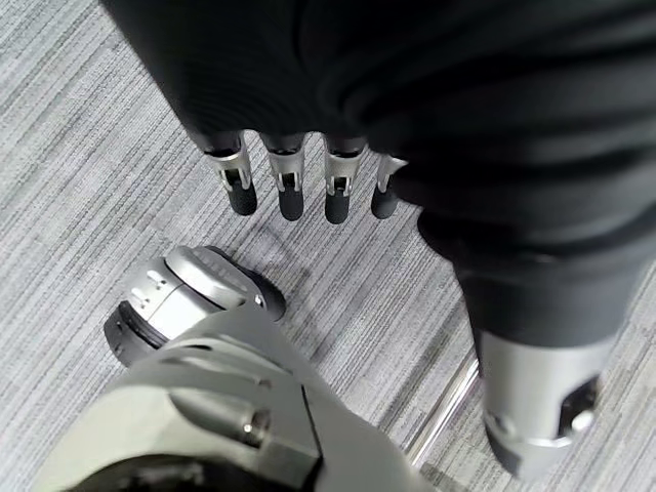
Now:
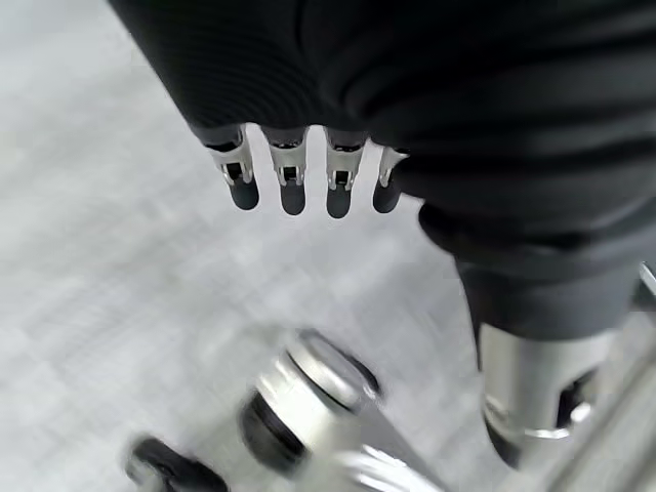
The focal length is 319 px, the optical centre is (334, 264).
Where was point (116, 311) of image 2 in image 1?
out of view
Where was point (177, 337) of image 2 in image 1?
[13, 342]
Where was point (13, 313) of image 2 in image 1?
out of view
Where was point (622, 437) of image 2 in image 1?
hidden
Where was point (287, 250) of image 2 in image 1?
[101, 215]
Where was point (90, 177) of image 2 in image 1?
out of view
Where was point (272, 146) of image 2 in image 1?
moved
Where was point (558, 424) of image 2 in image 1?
on the gripper
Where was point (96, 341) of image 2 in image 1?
out of view
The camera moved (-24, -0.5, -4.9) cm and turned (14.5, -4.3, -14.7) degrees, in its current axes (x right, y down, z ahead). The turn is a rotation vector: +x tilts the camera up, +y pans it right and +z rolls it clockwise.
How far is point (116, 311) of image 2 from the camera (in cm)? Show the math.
Match in image 1: out of view, so can't triangulate
Depth by eye ~ 58.0 cm
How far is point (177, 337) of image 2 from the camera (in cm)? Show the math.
Match in image 1: (13, 342)
Lens distortion: small
With the camera's turn undone = (13, 342) rotated by (-14.5, 4.3, 14.7) degrees = (21, 340)
Disparity in x = 21 - 177 = -156 px
Pixels from centre = 21 - 334 = -313 px
Depth = (focal length * move right - pixels from centre * move ahead) / disparity = (319 * (-24) - (-313) * (-4.9)) / (-156) = (-7656 - 1533.7) / (-156) = -9189.7 / (-156) = 58.9 cm
